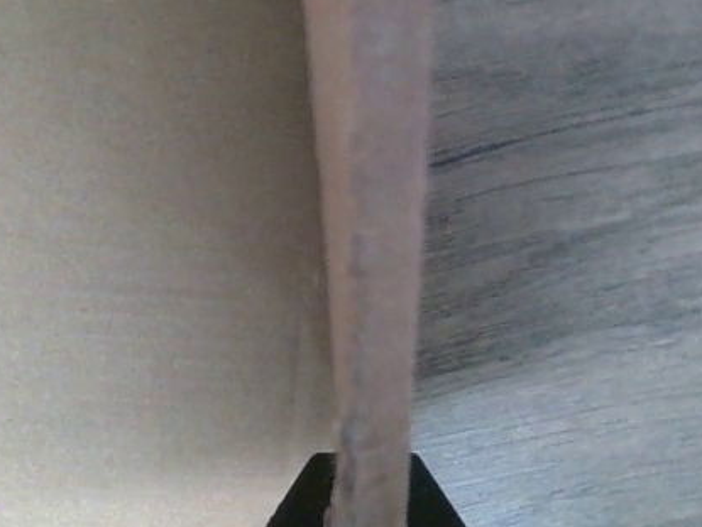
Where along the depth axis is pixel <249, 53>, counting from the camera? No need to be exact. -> 12 cm.
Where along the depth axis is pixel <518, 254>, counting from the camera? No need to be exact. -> 13 cm.
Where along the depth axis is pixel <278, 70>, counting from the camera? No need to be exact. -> 12 cm.
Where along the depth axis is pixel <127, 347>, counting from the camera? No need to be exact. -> 13 cm.
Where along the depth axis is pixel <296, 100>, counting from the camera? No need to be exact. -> 13 cm.
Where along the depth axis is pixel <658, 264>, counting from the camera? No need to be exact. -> 13 cm.
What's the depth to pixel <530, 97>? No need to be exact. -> 13 cm.
